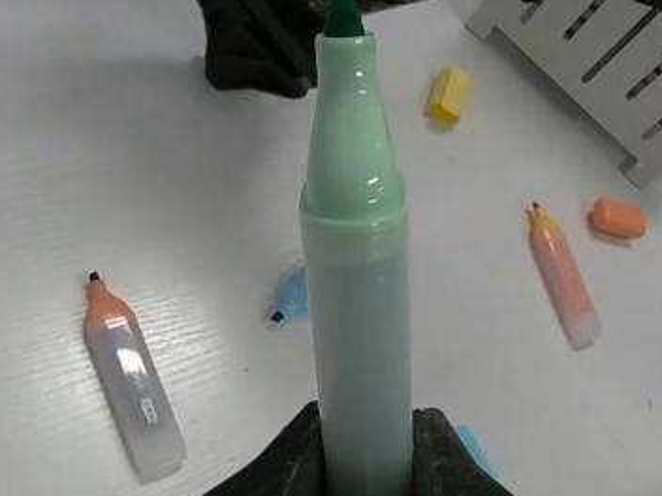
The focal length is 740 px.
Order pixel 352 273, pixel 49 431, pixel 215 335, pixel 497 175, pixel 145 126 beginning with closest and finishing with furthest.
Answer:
1. pixel 352 273
2. pixel 49 431
3. pixel 215 335
4. pixel 145 126
5. pixel 497 175

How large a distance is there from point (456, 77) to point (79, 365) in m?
0.312

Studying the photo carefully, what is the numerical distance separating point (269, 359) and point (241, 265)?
55 mm

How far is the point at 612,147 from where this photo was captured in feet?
1.871

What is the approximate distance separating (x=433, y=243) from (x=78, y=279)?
0.686 ft

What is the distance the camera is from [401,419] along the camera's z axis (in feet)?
0.348

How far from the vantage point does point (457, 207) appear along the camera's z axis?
19.06 inches

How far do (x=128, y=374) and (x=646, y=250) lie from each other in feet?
1.258

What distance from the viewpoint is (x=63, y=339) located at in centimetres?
35.7

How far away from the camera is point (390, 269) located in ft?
0.310

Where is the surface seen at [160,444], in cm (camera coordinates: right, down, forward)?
(-7.9, 9.1, 34.1)

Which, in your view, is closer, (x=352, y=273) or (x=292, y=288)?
(x=352, y=273)

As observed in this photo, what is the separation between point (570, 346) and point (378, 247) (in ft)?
1.346

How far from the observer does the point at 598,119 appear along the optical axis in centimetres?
54.6

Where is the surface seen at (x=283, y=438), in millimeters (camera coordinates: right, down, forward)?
(-8, 31, 117)

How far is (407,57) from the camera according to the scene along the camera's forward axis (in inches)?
20.78

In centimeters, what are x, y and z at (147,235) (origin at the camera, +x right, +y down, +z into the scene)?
(-9.4, -0.5, 39.6)

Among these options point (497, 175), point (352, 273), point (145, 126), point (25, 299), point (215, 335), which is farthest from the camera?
point (497, 175)

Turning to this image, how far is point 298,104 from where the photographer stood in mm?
472

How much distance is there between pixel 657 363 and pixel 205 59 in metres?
0.353

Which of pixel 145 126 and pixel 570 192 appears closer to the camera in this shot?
pixel 145 126

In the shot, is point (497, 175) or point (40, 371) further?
point (497, 175)

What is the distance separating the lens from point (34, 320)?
14.03 inches
